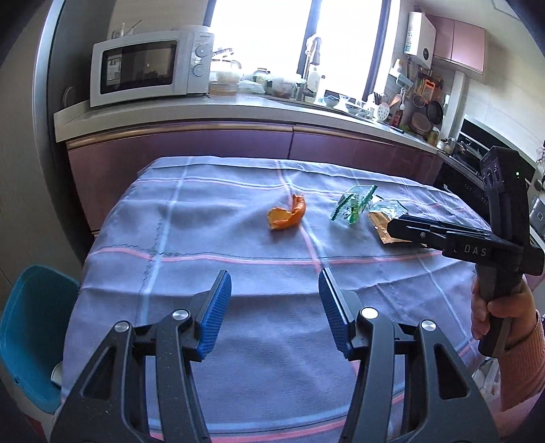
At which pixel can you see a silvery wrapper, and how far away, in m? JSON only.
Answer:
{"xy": [388, 205], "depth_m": 0.326}

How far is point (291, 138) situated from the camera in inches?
26.06

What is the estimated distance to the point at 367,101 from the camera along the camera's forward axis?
1.491 metres

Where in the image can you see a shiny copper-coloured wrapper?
[383,232]

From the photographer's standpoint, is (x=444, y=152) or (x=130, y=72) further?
(x=444, y=152)

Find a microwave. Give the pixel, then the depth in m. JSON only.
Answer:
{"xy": [149, 64], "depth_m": 0.453}

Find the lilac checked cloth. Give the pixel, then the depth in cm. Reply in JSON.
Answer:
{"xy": [238, 238], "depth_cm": 22.2}

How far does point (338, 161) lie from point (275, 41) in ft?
2.965

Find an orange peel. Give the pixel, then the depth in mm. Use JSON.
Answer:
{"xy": [286, 215], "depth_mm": 251}

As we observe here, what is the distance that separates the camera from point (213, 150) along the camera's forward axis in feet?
1.867

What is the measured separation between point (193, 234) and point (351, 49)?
1.788 metres

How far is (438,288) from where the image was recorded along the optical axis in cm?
20.8

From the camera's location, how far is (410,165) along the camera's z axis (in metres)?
1.142

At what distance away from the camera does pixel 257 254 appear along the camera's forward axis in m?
0.213

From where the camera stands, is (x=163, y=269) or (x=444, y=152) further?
(x=444, y=152)

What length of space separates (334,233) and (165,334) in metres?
0.236

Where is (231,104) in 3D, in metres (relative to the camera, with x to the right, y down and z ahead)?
(-0.120, -0.324, 0.517)

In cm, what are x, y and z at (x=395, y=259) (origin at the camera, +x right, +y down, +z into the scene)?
(16.1, 5.2, 24.4)

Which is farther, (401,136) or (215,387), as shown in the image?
(401,136)

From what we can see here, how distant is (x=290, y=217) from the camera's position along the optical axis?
24.9 cm

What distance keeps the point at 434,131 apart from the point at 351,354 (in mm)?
2253

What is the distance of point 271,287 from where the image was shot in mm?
180

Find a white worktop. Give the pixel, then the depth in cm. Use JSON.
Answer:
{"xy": [238, 109], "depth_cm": 52.8}
